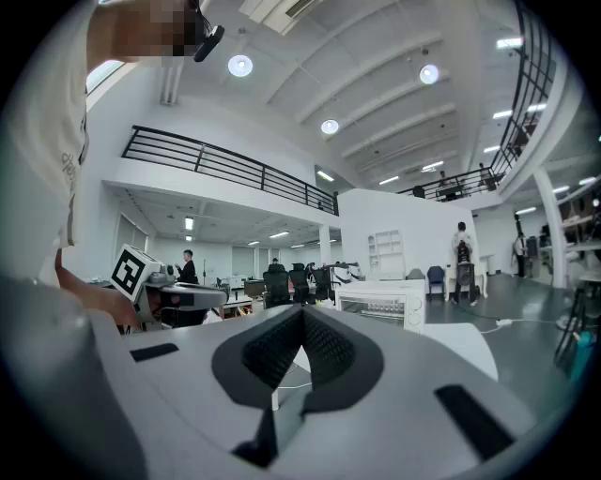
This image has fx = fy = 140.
As for the surface at [318, 277] and the surface at [380, 115], the farther away is the surface at [380, 115].
Measured point to point, the surface at [318, 277] and the surface at [391, 262] are 2.11 metres apart.
Comparing the surface at [391, 262] with the surface at [425, 261], the object at greater depth is the surface at [391, 262].
Comparing the surface at [227, 115] and the surface at [333, 175], the smaller distance from the camera belongs to the surface at [227, 115].
The distance from the camera to the surface at [287, 231] is 5.39 metres.
Between the surface at [227, 115] and the surface at [380, 115], the distance is 5.23 metres.
